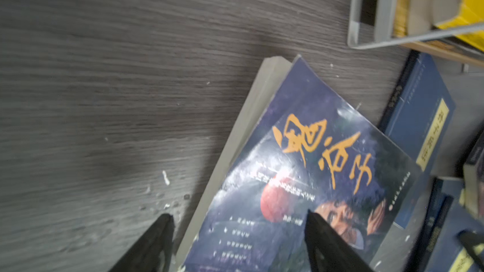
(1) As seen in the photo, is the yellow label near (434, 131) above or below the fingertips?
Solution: Above
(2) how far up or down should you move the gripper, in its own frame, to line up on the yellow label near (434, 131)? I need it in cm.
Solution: 4.6cm down
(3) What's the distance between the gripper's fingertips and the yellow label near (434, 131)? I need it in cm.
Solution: ~31.6cm
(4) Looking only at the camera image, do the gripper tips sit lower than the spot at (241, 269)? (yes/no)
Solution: No
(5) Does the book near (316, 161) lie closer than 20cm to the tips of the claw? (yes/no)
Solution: Yes
